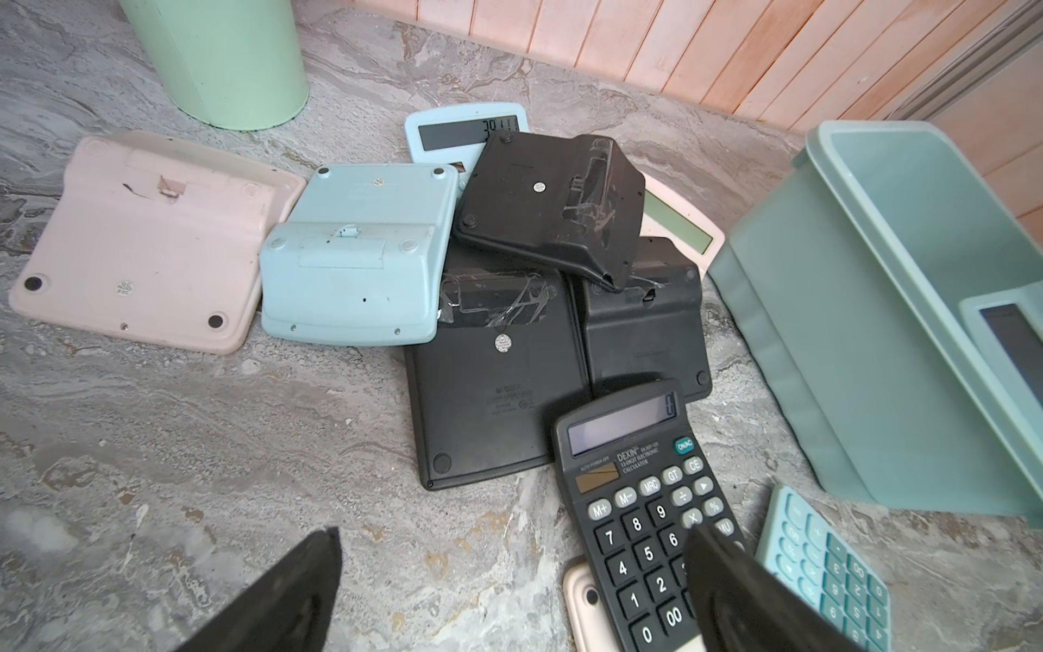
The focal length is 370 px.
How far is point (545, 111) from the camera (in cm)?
40.5
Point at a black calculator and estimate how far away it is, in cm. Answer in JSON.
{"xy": [639, 487], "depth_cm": 24.8}
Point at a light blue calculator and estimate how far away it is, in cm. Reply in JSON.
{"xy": [353, 259], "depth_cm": 22.5}
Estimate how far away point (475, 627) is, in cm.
21.6
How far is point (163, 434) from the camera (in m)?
0.208
